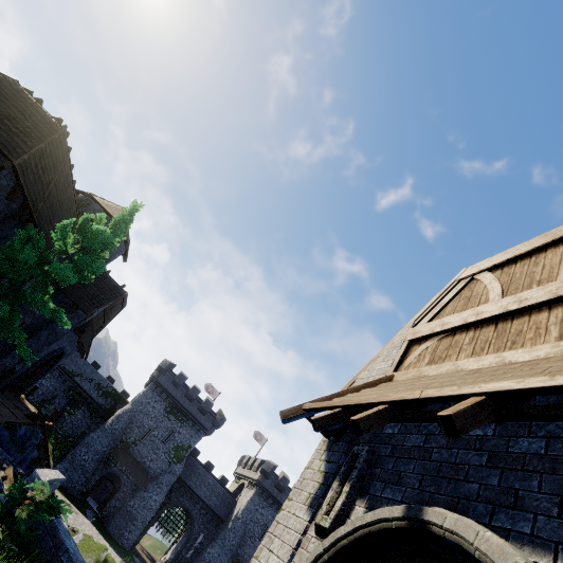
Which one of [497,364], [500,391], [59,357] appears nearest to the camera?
[500,391]

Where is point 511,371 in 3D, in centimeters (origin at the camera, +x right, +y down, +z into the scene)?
(247, 97, 374)

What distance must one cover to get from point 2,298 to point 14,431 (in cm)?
710

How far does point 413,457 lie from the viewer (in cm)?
444

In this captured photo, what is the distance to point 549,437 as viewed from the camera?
3329 mm

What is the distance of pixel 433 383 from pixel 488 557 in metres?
2.01

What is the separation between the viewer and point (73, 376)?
4365 centimetres

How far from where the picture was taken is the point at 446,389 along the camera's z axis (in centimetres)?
358

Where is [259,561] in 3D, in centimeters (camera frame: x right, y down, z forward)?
(-33, 413, 511)

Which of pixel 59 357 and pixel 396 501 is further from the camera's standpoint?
pixel 59 357

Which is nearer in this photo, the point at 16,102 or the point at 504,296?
the point at 504,296

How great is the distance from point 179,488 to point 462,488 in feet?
166

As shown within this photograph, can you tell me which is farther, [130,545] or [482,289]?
[130,545]

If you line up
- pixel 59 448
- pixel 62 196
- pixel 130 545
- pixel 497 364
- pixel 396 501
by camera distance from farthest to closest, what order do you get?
pixel 59 448, pixel 130 545, pixel 62 196, pixel 497 364, pixel 396 501

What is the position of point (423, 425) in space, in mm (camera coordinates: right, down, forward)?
(1943, 1972, 4741)

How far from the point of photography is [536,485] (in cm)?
310

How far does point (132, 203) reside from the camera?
15556mm

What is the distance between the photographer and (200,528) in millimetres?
44427

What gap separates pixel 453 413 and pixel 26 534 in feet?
27.0

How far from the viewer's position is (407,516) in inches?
138

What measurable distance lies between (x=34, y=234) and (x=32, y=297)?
240 centimetres

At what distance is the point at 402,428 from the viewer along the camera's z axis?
16.5 feet

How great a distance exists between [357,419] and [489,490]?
1360 mm
